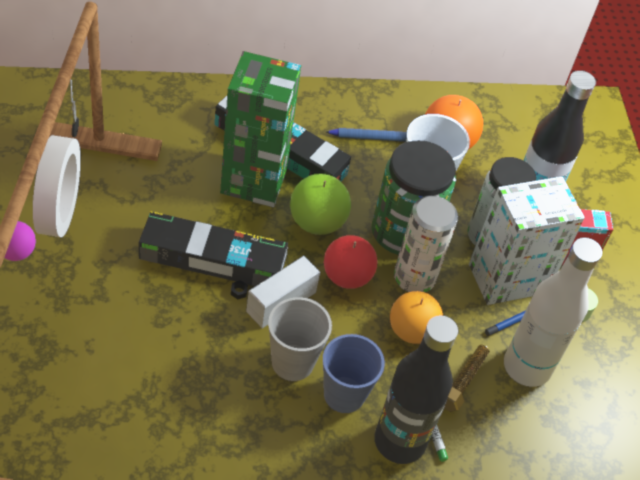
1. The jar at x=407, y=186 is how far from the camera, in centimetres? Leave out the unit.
131
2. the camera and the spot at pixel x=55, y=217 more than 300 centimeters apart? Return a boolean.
False
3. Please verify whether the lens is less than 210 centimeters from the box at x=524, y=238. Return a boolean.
True
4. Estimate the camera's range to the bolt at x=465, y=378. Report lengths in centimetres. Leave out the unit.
129
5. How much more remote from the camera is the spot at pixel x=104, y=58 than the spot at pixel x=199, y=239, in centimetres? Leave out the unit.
43
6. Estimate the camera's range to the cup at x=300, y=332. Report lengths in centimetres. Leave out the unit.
129
